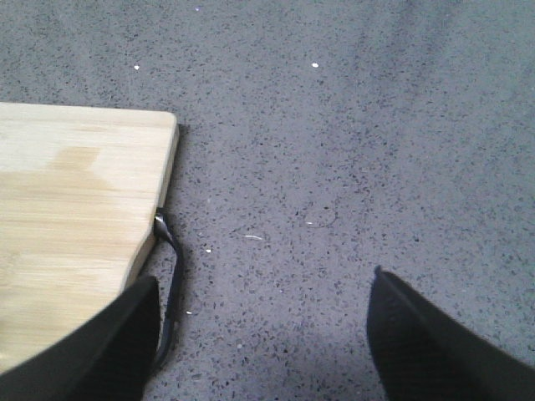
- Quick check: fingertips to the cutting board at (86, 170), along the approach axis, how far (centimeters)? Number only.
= 15.2
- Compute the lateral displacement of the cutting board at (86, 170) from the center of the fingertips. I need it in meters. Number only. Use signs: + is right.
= -0.115
